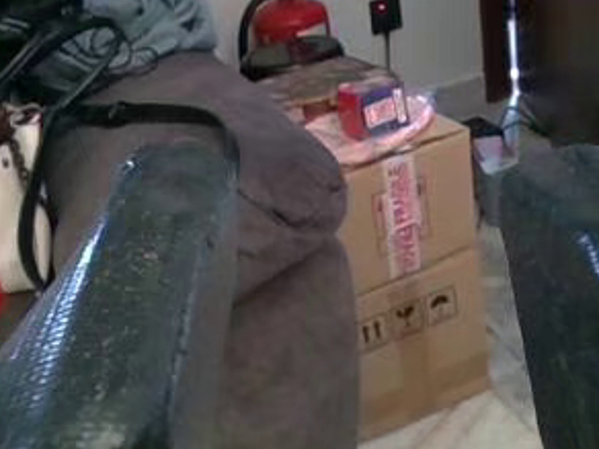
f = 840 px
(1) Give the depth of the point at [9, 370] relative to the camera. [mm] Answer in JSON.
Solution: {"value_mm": 64}
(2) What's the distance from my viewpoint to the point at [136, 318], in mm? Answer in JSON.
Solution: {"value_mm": 66}
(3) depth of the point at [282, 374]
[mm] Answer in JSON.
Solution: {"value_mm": 850}
